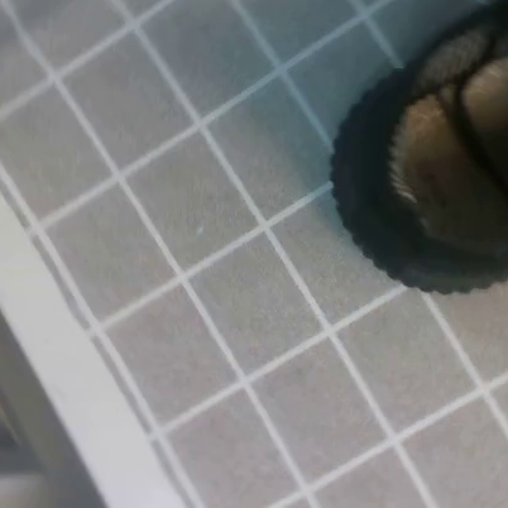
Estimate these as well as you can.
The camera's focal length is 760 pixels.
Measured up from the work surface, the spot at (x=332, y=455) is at 0.0 centimetres.
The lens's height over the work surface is 29.4 centimetres.
